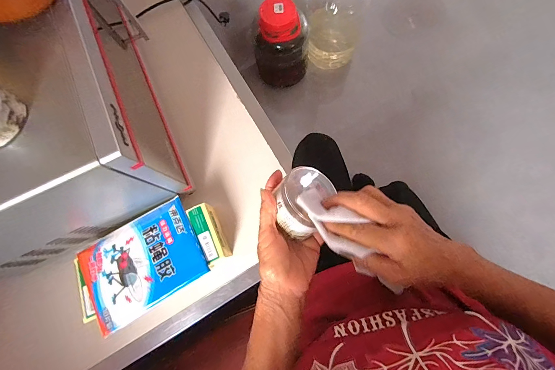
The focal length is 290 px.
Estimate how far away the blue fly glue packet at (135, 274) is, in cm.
49.6
